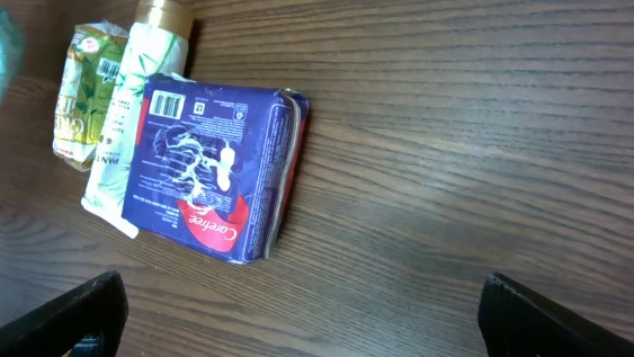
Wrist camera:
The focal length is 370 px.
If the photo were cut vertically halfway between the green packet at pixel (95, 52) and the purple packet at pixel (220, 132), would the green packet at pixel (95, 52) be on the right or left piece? left
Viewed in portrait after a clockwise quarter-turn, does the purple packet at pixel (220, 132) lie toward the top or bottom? top
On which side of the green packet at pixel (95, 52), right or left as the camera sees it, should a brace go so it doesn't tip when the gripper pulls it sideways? right
